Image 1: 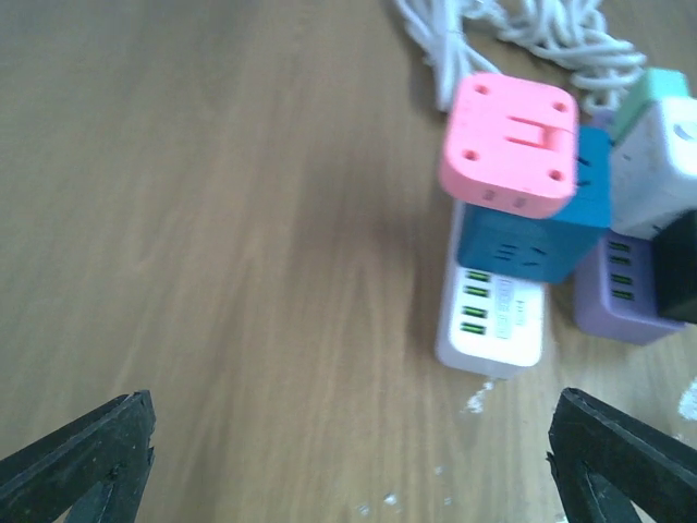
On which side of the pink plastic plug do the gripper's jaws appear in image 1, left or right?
left

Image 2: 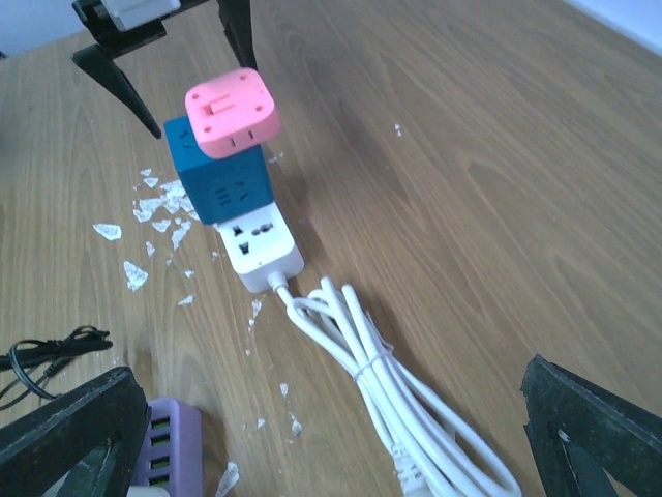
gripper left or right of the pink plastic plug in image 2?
right

